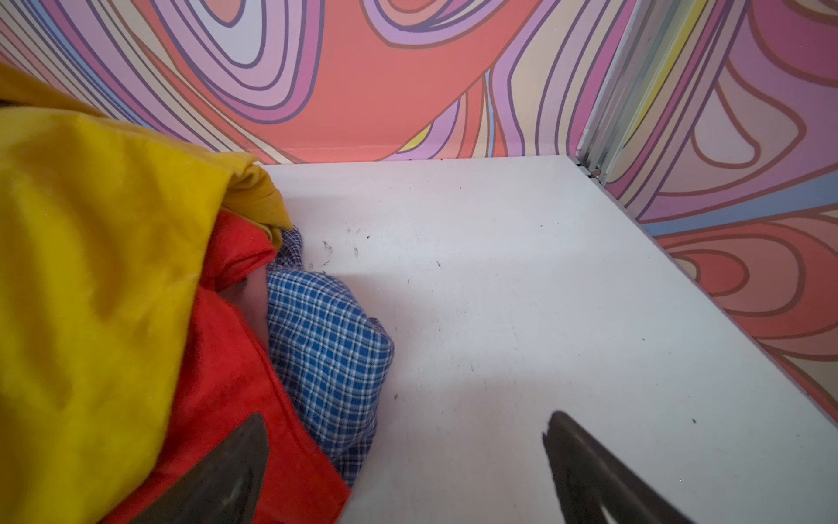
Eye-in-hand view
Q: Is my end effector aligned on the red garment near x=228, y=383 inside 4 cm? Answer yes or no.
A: No.
